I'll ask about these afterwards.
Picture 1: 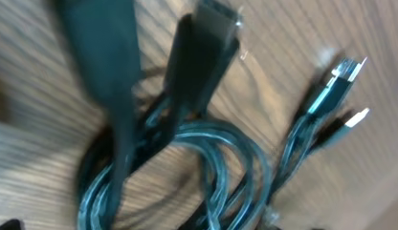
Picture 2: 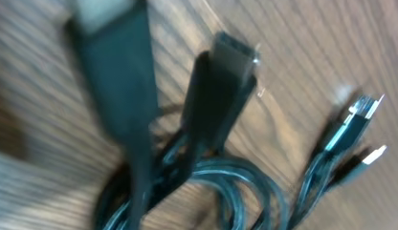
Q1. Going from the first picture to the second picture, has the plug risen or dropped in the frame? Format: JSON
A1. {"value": "dropped"}

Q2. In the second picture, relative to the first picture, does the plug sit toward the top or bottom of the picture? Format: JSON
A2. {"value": "bottom"}

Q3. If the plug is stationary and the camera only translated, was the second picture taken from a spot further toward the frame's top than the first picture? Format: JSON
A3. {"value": "yes"}

